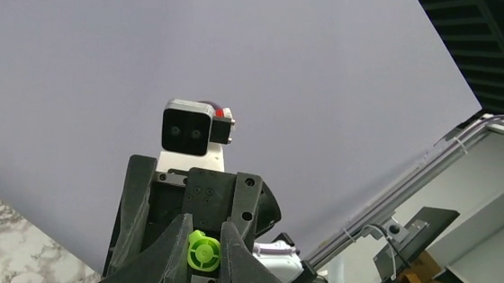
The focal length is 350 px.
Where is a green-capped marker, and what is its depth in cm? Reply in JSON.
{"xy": [202, 250], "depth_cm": 13.2}
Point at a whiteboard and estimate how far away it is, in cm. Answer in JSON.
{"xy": [58, 63], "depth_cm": 73.1}
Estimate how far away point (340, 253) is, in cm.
95.0
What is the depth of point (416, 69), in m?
0.769
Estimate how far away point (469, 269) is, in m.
2.854
